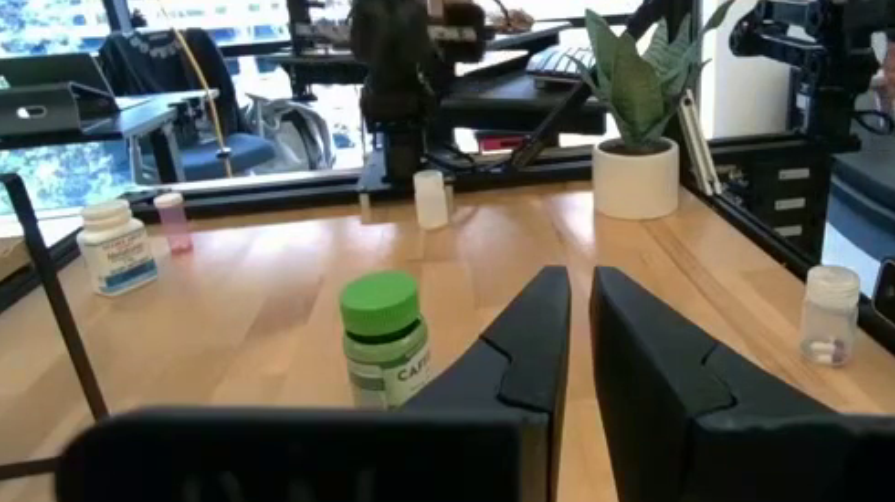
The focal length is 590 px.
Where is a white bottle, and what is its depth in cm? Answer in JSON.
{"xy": [114, 240], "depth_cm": 55.4}
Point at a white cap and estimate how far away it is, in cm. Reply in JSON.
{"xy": [833, 280], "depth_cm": 40.1}
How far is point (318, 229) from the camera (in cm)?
71.8
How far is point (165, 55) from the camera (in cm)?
238.8
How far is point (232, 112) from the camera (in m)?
2.641
